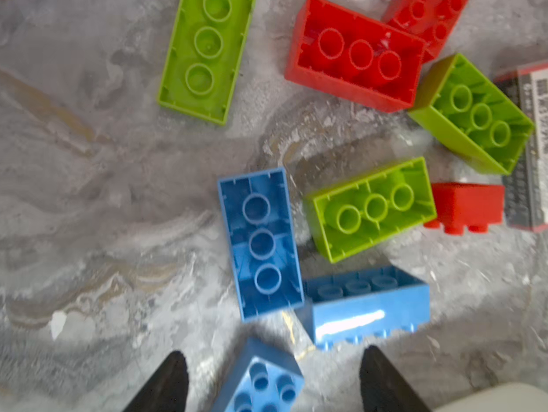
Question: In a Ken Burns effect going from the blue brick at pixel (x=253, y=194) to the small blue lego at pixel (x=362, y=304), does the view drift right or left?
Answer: right

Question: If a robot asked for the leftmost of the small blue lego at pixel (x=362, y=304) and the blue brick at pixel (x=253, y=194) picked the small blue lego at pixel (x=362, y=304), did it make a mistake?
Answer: yes

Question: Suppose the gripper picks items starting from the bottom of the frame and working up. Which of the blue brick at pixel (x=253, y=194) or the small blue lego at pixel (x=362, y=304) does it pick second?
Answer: the blue brick

